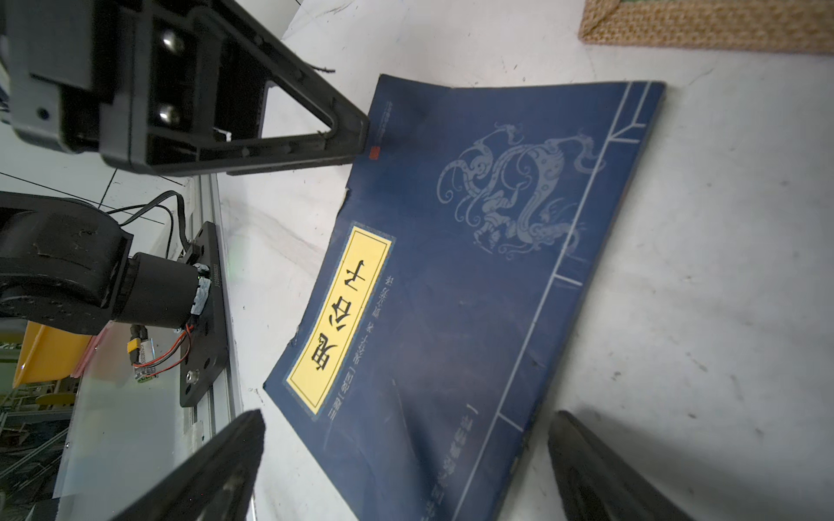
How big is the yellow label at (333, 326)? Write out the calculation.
True size ≈ 10.1 cm
Edges: (301, 400), (374, 234)
Size in pixels = √((374 − 301)² + (400 − 234)²) = 181 px
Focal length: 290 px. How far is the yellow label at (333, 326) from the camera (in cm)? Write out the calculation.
Depth = focal length × true size ÷ size in pixels = 290 × 10.1 ÷ 181 = 16.2 cm
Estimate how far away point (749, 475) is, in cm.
7.1
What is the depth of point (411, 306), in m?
0.142
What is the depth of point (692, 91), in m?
0.098
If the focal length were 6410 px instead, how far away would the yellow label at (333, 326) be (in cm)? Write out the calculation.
Depth = focal length × true size ÷ size in pixels = 6410 × 10.1 ÷ 181 = 357.7 cm
